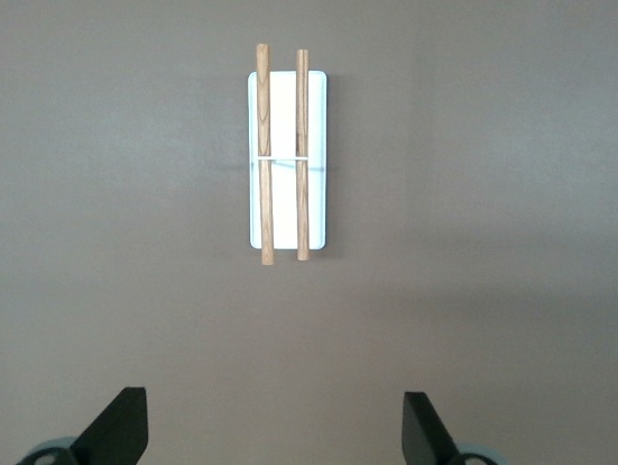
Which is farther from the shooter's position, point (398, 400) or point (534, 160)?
point (398, 400)

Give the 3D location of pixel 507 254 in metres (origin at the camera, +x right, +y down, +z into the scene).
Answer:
(0.277, 0.031, 0.607)

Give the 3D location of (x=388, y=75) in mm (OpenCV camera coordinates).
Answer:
(106, -208, 590)

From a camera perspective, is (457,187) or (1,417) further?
(1,417)

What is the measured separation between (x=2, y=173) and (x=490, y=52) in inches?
27.59

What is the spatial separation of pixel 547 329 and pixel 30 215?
2.514 feet

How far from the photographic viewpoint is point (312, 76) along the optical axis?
22.72 inches

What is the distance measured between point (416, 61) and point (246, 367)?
0.493 m

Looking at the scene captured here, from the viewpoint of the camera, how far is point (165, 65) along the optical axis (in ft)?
1.970

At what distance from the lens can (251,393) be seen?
2.113 ft

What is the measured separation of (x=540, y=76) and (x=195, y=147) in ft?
1.546

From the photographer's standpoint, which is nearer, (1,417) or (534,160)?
(534,160)

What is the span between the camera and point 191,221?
622mm

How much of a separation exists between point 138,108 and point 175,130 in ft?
0.197

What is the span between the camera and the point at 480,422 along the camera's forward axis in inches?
24.90

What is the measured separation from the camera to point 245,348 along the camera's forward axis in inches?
25.11

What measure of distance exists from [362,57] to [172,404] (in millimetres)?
574

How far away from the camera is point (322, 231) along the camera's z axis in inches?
23.76

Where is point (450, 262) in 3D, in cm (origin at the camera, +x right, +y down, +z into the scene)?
(19.8, 4.2, 61.2)

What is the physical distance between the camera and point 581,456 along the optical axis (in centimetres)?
63.0

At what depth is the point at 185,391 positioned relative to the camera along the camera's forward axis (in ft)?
2.126
